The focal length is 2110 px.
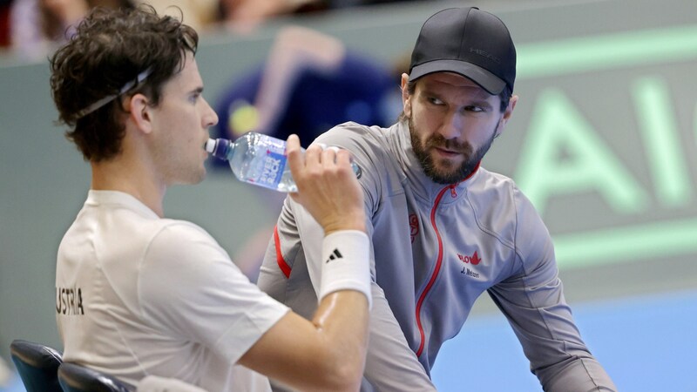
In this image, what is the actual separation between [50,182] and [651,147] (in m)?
3.73

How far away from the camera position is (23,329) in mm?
12625

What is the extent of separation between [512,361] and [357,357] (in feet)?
23.6

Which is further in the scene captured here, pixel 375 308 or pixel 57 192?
pixel 57 192

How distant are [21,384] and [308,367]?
778 cm

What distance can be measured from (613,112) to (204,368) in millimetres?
8713

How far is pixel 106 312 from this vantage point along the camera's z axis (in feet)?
15.2

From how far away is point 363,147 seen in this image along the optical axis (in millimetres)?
6379

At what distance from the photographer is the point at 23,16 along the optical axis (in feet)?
47.3

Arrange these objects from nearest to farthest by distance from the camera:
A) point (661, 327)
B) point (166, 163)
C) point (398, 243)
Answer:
point (166, 163), point (398, 243), point (661, 327)

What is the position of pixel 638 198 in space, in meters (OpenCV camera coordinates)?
(1.79, 0.01, 12.99)

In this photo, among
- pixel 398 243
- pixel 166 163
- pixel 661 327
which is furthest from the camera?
pixel 661 327

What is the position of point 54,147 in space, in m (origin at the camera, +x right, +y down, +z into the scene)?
(-1.80, -0.30, 12.85)

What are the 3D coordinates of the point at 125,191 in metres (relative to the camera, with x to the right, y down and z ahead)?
(-0.51, -0.01, 4.84)

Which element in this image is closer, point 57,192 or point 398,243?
point 398,243

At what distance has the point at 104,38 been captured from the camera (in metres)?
4.77

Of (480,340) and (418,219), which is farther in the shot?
(480,340)

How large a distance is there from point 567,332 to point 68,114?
2245 mm

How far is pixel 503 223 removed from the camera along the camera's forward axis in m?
6.58

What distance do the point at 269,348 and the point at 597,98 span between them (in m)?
8.95

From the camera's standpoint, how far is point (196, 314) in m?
4.46

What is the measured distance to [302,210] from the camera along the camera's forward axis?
5.88 metres

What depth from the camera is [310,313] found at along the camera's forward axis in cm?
627
